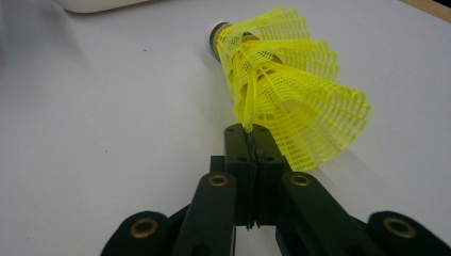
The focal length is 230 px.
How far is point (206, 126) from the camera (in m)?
0.15
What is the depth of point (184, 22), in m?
0.23
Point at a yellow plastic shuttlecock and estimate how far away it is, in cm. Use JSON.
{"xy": [281, 66], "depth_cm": 10.3}
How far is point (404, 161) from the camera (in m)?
0.14
